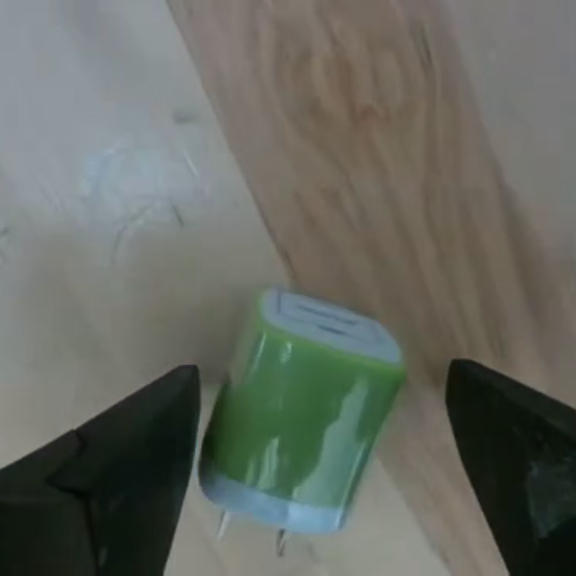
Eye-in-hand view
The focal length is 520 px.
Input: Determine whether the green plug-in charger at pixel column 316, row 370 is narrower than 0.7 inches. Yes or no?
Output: no
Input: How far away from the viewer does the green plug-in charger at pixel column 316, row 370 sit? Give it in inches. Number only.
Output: 3.3
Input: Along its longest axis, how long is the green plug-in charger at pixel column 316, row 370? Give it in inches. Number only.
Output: 1.6
